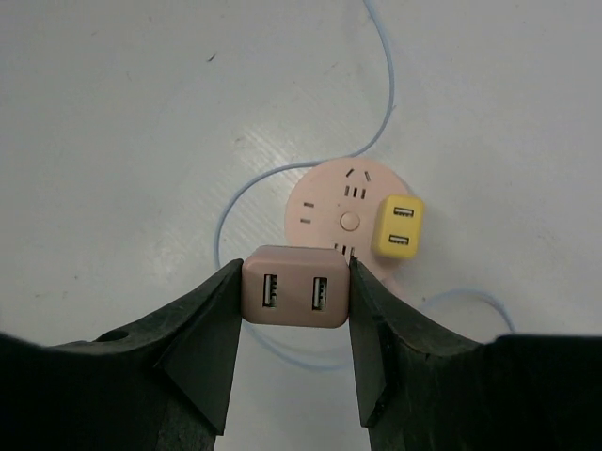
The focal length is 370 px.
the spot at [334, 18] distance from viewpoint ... 0.326 m
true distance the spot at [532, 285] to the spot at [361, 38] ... 0.255 m
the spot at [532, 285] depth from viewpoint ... 0.301 m
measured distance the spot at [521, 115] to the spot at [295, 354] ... 0.278 m
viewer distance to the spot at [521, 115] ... 0.313 m
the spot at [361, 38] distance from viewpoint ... 0.323 m
